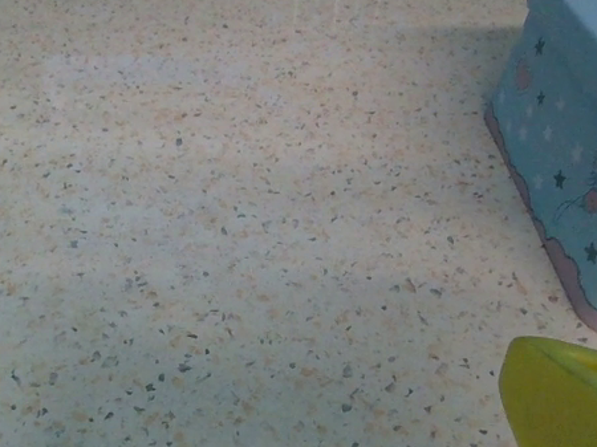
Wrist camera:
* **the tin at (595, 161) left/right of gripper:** Right
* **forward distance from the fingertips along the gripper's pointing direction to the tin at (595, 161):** 8.7 centimeters
